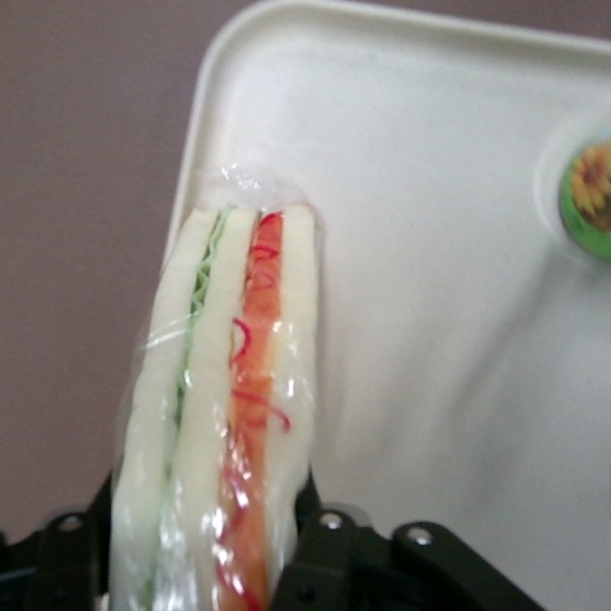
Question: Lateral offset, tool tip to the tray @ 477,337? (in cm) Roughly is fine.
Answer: right by 10 cm

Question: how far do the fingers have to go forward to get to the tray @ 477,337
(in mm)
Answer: 32 mm

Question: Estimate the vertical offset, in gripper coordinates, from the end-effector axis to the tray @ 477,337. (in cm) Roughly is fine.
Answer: up by 4 cm

